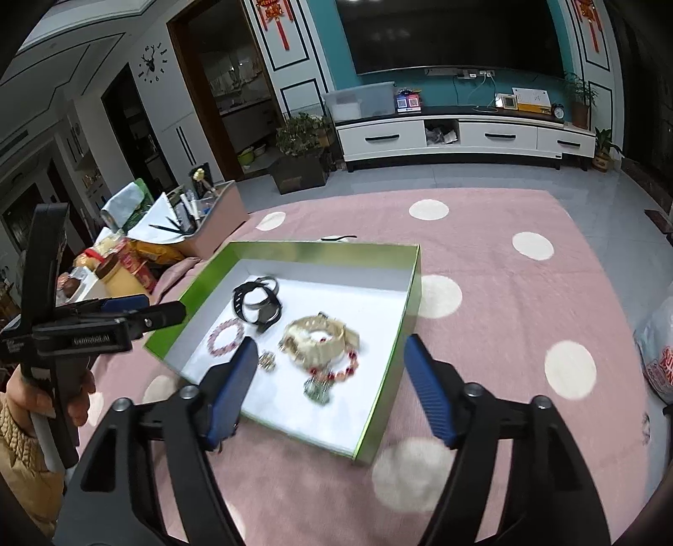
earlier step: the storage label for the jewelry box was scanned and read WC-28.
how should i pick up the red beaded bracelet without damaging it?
grip a few of the beads gently and lift slowly, making sure it isn't snagged on the jewelry next to it.
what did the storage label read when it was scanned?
the storage label read WC-28.
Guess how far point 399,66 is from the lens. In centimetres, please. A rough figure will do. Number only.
137
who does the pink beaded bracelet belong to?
there's no way to tell from the photo who owns it.
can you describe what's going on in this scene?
a gripper is reaching over a table in a living room, where an open box holds some jewelry and small accessories. another gripper-like device is held by a hand on the left, next to a cluttered group of items. in the background there's a tv on the wall above a white cabinet, with some potted plants around.
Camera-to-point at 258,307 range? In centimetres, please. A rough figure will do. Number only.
35
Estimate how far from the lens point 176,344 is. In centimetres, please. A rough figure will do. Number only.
29
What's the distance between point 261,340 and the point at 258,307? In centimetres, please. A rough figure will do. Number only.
6
